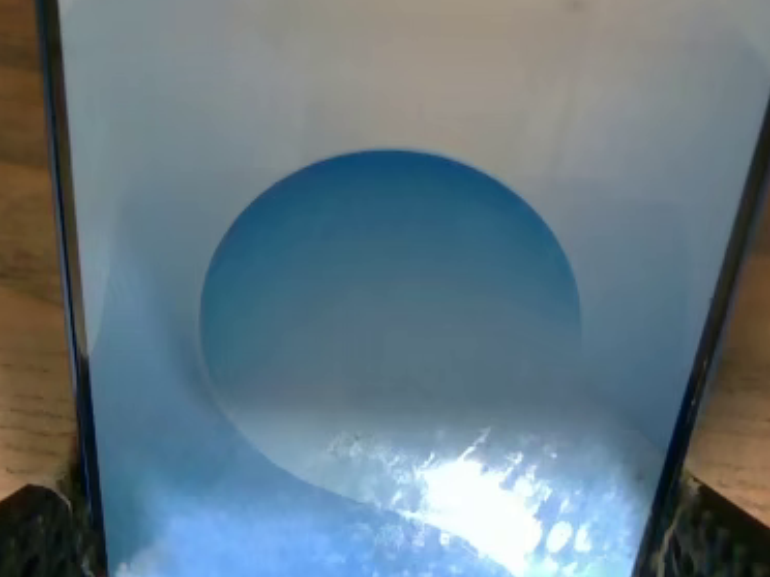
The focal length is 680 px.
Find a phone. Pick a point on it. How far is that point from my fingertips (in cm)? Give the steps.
Where the fingertips would meet: at (373, 511), depth ≈ 9.5 cm
Phone: at (419, 108), depth ≈ 6.9 cm
Forward = object depth − fingertip depth = 6.9 − 9.5 = -2.6 cm
Right of the fingertips ≈ 0.5 cm
Down from the fingertips ≈ -5.1 cm
Total distance = √(forward² + right² + down²) = √((-2.6)² + 0.5² + (-5.1)²) = 5.7 cm
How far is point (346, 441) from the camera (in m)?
0.083
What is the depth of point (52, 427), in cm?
9.2
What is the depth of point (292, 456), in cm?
8.4
